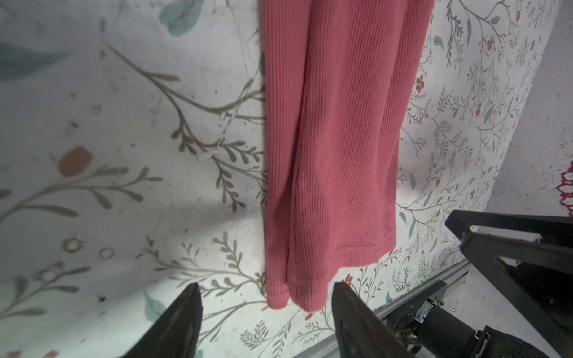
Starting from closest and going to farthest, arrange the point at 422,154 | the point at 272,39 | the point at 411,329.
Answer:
1. the point at 272,39
2. the point at 422,154
3. the point at 411,329

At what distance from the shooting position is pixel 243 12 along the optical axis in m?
0.091

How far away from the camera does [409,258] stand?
0.298 metres

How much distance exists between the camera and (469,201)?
0.402m

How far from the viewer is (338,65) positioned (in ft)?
0.390

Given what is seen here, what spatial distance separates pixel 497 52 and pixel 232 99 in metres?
0.373

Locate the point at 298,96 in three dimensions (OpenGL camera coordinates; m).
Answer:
(0.006, 0.042, -0.114)

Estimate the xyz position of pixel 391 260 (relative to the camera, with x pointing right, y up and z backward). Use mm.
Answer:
(124, -91, -263)

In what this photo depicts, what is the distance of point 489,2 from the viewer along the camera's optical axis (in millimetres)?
239

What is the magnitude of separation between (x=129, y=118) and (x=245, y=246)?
86 millimetres

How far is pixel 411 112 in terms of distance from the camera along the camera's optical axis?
0.200 m

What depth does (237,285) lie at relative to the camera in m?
0.128

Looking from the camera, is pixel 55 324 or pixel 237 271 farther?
pixel 237 271

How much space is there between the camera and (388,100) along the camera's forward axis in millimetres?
153

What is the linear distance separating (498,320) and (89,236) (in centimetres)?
82.2

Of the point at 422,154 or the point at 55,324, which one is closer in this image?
the point at 55,324

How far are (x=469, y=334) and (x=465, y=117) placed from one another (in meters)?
0.280

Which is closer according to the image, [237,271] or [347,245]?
[237,271]

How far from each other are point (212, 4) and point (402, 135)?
0.598ft

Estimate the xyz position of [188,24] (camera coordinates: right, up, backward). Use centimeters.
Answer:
(-3.9, 5.8, -7.9)

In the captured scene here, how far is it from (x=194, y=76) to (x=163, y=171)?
0.041 meters

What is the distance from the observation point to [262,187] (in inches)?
4.81

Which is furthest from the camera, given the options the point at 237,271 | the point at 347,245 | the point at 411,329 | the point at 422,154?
the point at 411,329
